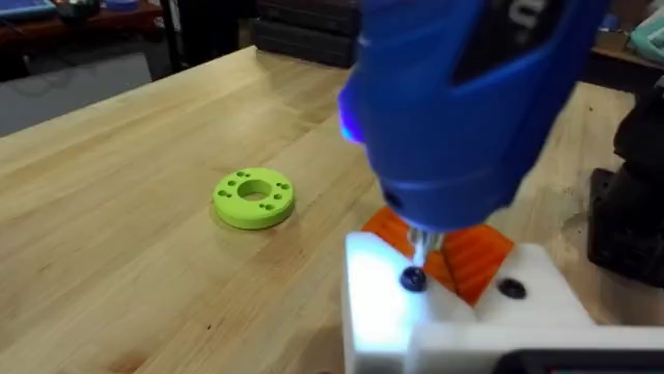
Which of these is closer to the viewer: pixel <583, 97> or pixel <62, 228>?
Pixel <62, 228>
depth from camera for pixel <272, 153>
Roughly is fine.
520 mm
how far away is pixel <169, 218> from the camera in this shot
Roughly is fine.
406 mm
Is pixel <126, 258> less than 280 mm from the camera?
No
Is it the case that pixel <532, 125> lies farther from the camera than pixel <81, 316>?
No
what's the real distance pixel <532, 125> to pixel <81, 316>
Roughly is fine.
352 mm
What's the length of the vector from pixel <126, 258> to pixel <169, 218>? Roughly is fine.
61 mm
